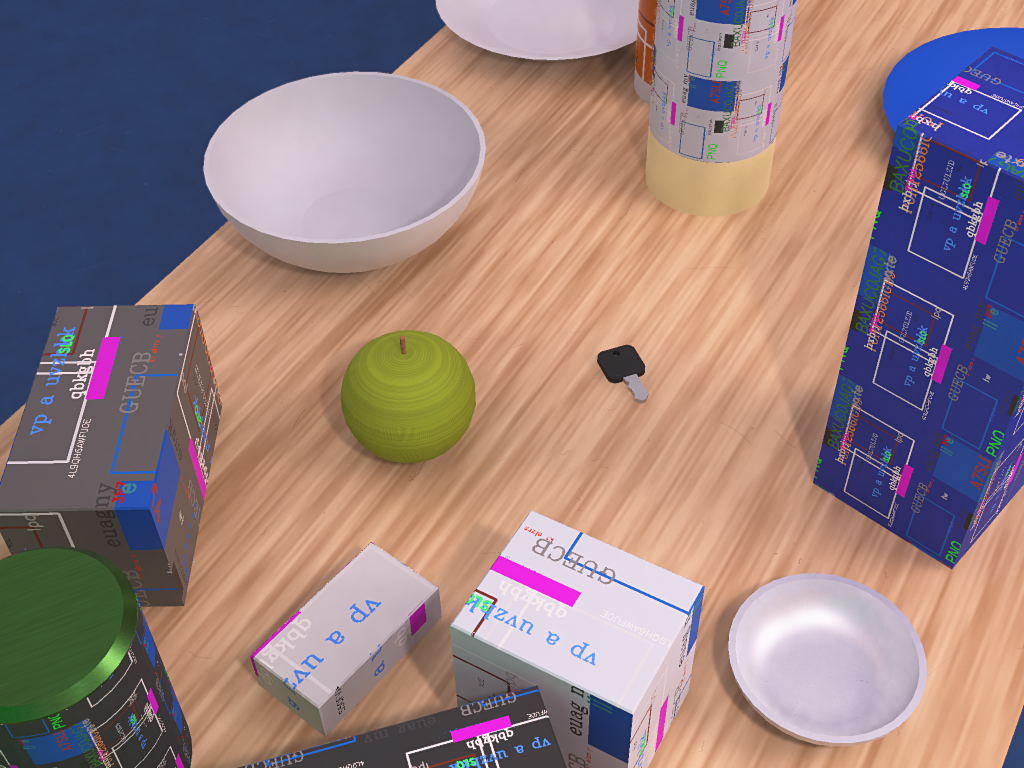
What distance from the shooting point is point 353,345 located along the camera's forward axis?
28.25 inches

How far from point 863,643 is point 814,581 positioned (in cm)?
3.4

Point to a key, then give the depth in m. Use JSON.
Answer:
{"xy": [624, 369], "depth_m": 0.696}

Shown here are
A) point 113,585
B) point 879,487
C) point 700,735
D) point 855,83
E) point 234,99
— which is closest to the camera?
point 113,585

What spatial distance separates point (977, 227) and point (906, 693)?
0.198 m

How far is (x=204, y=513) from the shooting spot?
0.640 meters

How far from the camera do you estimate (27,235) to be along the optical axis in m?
1.855

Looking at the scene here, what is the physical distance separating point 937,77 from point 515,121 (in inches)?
10.98

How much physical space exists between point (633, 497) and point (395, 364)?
13.3 centimetres

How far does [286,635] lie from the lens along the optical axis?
56.3cm

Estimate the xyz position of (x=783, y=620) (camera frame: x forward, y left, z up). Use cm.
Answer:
(58.4, -12.1, -10.5)

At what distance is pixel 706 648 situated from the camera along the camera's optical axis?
0.583 meters

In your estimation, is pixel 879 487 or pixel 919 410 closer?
pixel 919 410

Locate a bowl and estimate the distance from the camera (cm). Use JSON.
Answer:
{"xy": [346, 169], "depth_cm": 81.2}

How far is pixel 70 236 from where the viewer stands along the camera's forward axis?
1.852 metres

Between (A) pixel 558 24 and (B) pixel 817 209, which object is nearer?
(B) pixel 817 209

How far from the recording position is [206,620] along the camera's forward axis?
0.598 metres

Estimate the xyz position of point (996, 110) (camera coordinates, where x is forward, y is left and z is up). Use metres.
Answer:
(0.494, -0.182, 0.103)

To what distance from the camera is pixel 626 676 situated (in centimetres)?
48.3
